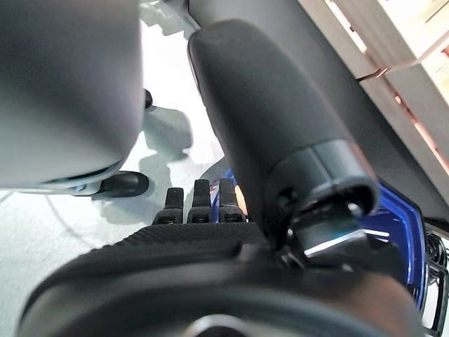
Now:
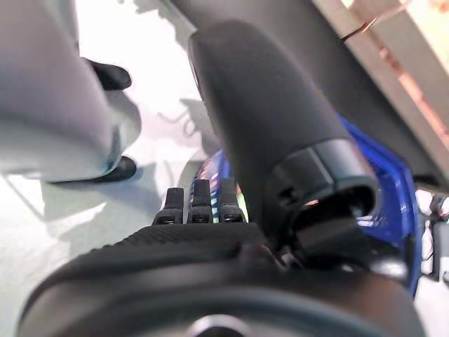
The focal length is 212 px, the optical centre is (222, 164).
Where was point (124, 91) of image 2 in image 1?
[146, 111]
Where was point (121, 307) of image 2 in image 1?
on the gripper
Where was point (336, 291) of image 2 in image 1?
on the gripper
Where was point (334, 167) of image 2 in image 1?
on the gripper
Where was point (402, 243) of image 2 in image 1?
hidden
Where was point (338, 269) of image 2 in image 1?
on the gripper
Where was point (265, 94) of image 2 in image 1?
on the gripper
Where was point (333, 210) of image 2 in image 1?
on the gripper
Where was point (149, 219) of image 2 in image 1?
hidden
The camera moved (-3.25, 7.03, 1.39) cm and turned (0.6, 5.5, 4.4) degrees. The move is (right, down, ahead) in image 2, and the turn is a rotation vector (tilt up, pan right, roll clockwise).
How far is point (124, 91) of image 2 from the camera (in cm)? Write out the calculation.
Same point in image 1: (146, 111)
Lens distortion: small
Without the rotation = (146, 111) rotated by (-0.6, -5.5, -4.4) degrees = (118, 118)
Disparity in y = 118 - 91 = 27 px
Pixels from centre = 118 - 164 = -46 px
Depth = (focal length · move down - pixels from centre · move ahead) / disparity = (212 · 7.03 - (-46) · 1.39) / 27 = (1490.36 - (-63.94)) / 27 = 1554.3 / 27 = 57.6 cm
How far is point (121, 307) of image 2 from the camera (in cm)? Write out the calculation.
Same point in image 1: it moves with the camera, so can't triangulate
Depth ≈ 4.5 cm
